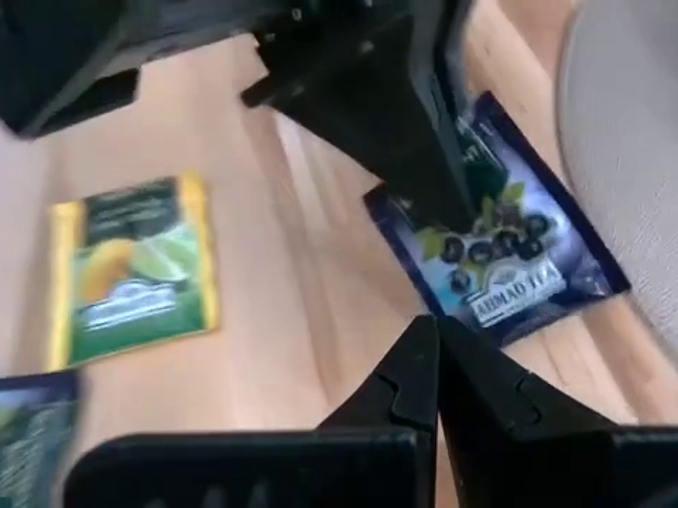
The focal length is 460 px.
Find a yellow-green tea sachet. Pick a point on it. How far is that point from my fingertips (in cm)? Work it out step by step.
Where the fingertips would meet: pixel (441, 334), depth ≈ 10.9 cm
Yellow-green tea sachet: pixel (133, 295), depth ≈ 18.5 cm
Ahead = object depth - fingertip depth = 18.5 - 10.9 = 7.6 cm
Right of the fingertips ≈ -11.7 cm
Down from the fingertips ≈ -0.2 cm
Total distance = √(ahead² + right² + down²) = √(7.6² + (-11.7)² + (-0.2)²) = 14.0 cm
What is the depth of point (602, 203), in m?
0.191
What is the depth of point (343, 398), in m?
0.165
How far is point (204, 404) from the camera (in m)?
0.167
